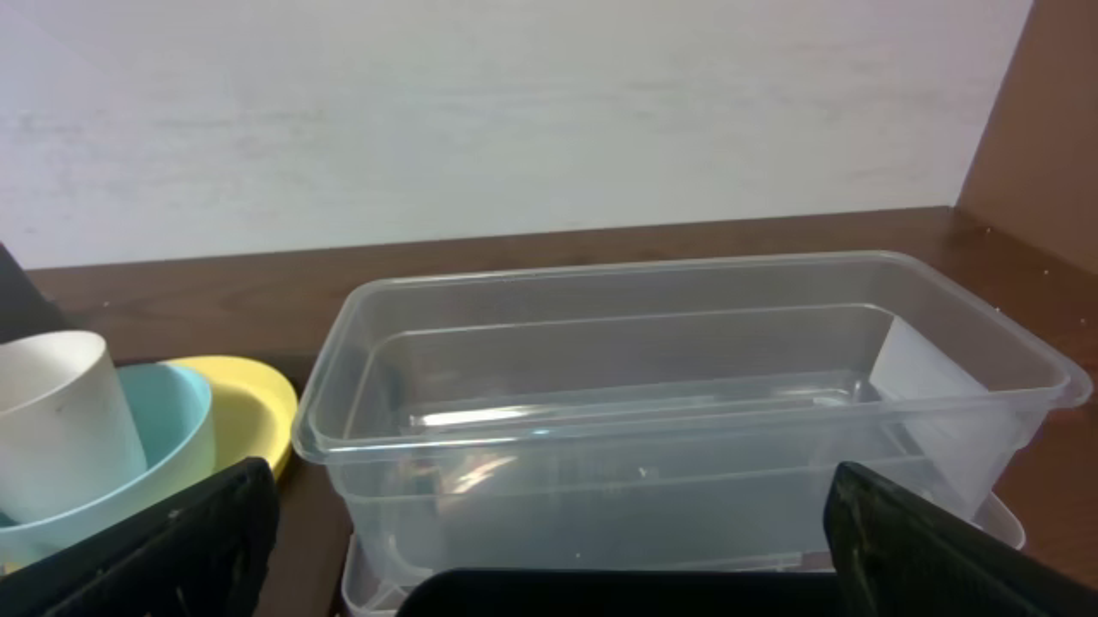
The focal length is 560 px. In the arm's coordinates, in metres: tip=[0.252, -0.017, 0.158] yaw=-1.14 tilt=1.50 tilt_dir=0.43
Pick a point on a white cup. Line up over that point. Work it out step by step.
White cup: pixel (62, 420)
Spot straight below the gripper: below the image
Error right in the image ≈ -0.228 m
Error up in the image ≈ 0.129 m
Image right, in the arm's axes = (cos(yaw), sin(yaw)) = (cos(-1.14), sin(-1.14)) = (0.418, -0.909)
Image up, in the arm's axes = (-sin(yaw), cos(yaw)) = (0.909, 0.418)
Move = error right * image right + error up * image up = -0.228 * (0.418, -0.909) + 0.129 * (0.909, 0.418) = (0.022, 0.261) m
Goal = tip + move = (0.252, -0.017) + (0.022, 0.261) = (0.274, 0.244) m
Distance to move = sqrt(0.022^2 + 0.261^2) = 0.262 m
Lined up to begin with (within 0.02 m)? 0.262 >= 0.02, so no
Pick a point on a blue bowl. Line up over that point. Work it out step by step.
Blue bowl: pixel (172, 427)
Spot straight below the gripper: below the image
Error right in the image ≈ -0.233 m
Error up in the image ≈ 0.187 m
Image right, in the arm's axes = (cos(yaw), sin(yaw)) = (cos(-1.14), sin(-1.14)) = (0.418, -0.909)
Image up, in the arm's axes = (-sin(yaw), cos(yaw)) = (0.909, 0.418)
Move = error right * image right + error up * image up = -0.233 * (0.418, -0.909) + 0.187 * (0.909, 0.418) = (0.073, 0.290) m
Goal = tip + move = (0.252, -0.017) + (0.073, 0.290) = (0.325, 0.273) m
Distance to move = sqrt(0.073^2 + 0.290^2) = 0.299 m
Lined up to begin with (within 0.02 m)? 0.299 >= 0.02, so no
